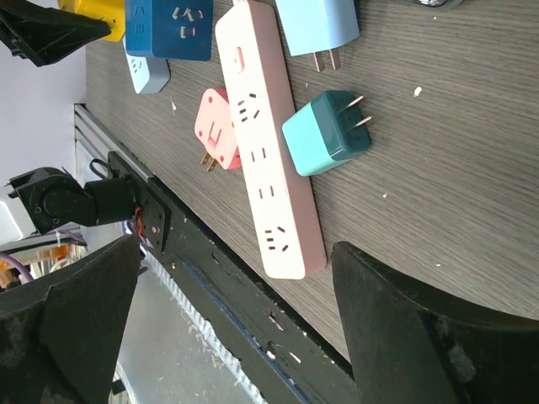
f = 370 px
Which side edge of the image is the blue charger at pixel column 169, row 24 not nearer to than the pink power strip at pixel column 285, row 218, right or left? Right
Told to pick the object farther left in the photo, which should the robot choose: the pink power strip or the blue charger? The blue charger
